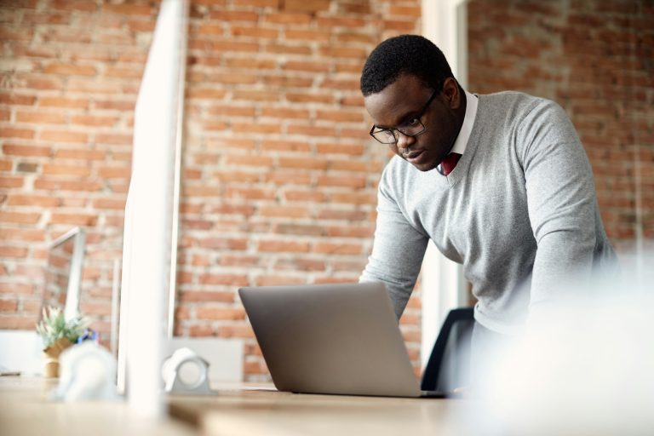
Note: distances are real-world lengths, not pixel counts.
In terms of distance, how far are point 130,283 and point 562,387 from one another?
1.90 ft

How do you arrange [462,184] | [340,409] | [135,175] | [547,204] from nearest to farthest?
[340,409] → [135,175] → [547,204] → [462,184]

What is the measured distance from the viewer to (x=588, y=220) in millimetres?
1461

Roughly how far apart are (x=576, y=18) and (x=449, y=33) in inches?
23.3

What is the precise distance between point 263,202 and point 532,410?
3.05 m

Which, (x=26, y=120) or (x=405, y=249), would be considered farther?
(x=26, y=120)

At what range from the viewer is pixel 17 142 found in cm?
351

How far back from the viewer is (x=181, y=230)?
3.55 metres

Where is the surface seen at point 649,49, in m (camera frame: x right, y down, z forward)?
(1.40, -0.73, 3.31)

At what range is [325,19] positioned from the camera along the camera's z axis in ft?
12.5

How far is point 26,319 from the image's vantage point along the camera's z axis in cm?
332

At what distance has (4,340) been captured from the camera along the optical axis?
311 cm

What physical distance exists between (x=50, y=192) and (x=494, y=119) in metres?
2.40

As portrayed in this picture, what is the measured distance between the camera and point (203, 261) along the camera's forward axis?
3555 mm

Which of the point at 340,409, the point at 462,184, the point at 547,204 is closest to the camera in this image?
the point at 340,409

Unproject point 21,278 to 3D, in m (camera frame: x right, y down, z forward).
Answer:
(-1.36, 0.27, 3.40)

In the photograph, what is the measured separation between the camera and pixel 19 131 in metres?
3.52

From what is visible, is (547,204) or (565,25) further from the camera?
(565,25)

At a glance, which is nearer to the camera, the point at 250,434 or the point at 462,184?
the point at 250,434

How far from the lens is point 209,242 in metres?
3.57

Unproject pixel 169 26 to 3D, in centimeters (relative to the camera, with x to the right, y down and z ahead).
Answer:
(-15, -18, 72)

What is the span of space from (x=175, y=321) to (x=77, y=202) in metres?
0.71

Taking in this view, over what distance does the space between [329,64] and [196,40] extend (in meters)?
0.66
